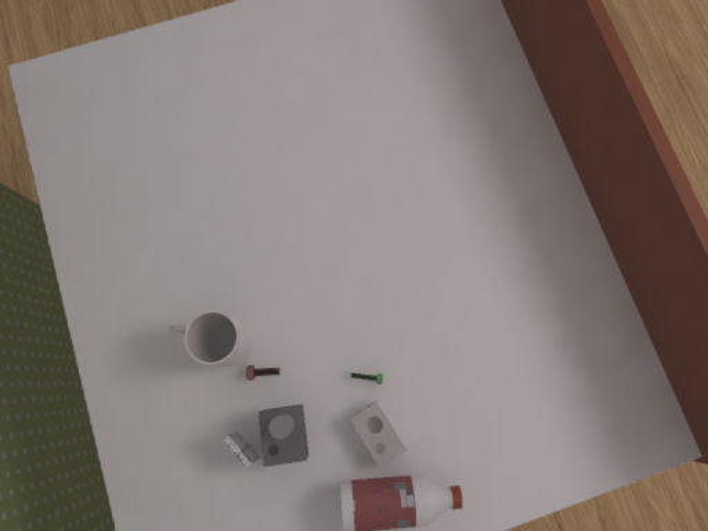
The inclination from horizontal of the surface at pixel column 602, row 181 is 90 degrees.
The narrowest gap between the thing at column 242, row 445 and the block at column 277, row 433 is 13 mm.
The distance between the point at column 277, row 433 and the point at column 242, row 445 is 88 mm.
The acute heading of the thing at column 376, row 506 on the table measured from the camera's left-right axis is 4 degrees.
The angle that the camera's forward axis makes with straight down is 12 degrees.
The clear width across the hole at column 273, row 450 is 15 mm.
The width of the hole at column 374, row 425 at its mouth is 23 mm.
